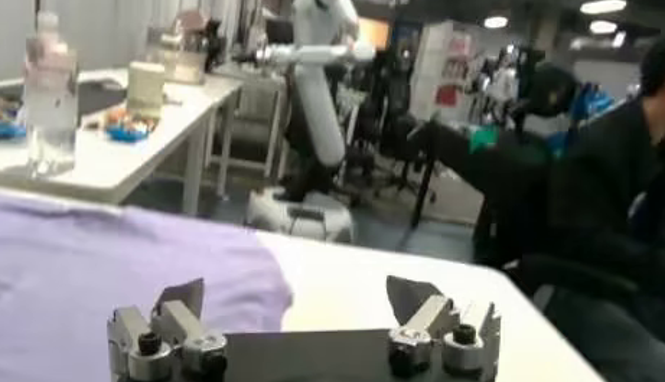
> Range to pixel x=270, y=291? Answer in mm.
401 mm
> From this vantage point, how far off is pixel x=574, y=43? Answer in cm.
452.5 cm
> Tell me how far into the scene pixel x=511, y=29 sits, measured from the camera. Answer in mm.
4523 mm
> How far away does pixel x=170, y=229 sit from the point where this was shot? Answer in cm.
46.1 cm
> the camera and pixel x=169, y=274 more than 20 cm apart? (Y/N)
Y
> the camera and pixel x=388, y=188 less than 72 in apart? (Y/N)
N
